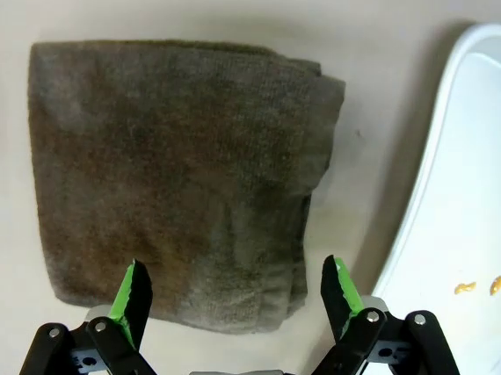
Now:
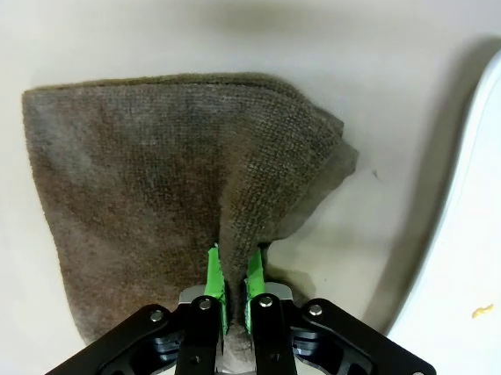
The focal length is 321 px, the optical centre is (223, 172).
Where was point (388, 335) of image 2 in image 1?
hidden
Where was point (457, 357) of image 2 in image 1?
hidden
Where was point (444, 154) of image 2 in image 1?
[421, 122]
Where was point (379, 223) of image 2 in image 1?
[361, 182]
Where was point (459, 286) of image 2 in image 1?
[439, 257]
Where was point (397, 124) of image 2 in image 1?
[378, 90]
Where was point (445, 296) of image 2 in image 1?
[426, 266]
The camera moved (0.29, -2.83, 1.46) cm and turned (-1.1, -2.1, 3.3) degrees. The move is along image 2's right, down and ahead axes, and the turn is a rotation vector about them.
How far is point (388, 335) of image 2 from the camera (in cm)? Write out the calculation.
Match in image 1: hidden, so can't triangulate
Depth by eye ~ 17.1 cm
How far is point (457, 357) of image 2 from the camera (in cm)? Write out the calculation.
Match in image 1: hidden, so can't triangulate
Depth by eye ~ 18.3 cm
